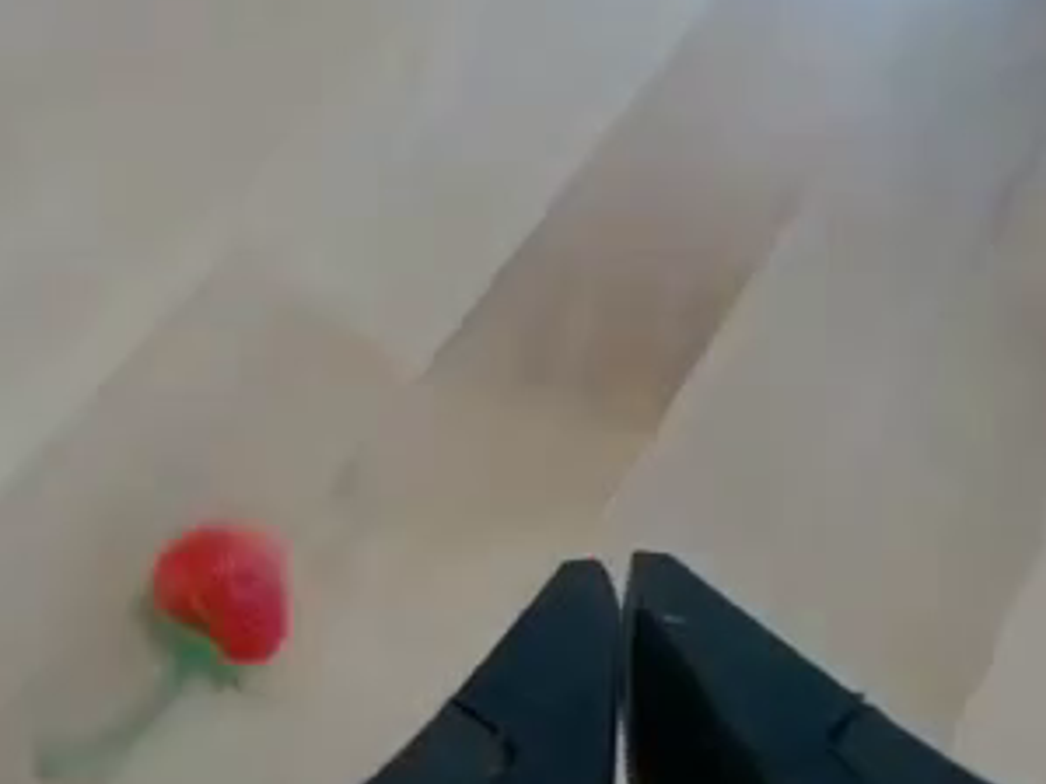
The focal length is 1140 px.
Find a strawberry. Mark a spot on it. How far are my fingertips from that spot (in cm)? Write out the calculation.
Where the fingertips would meet: at (605, 608), depth ≈ 11.0 cm
Strawberry: at (222, 568), depth ≈ 21.1 cm
Ahead = object depth - fingertip depth = 21.1 - 11.0 = 10.1 cm
Right of the fingertips ≈ -6.2 cm
Down from the fingertips ≈ 1.0 cm
Straight-line distance = sqrt(ahead^2 + right^2 + down^2) = sqrt(10.1^2 + (-6.2)^2 + 1.0^2) = 11.9 cm
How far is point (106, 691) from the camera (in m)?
0.201
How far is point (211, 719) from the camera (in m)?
0.205
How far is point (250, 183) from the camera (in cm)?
23.8
